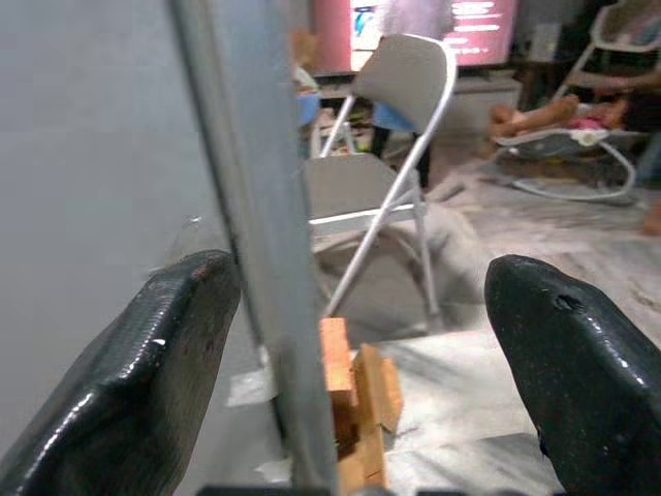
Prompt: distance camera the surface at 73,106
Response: 0.17m

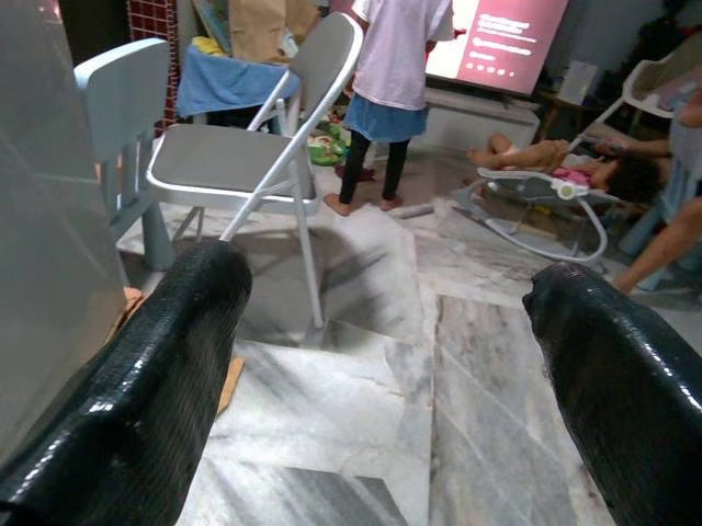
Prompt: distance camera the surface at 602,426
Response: 0.08m

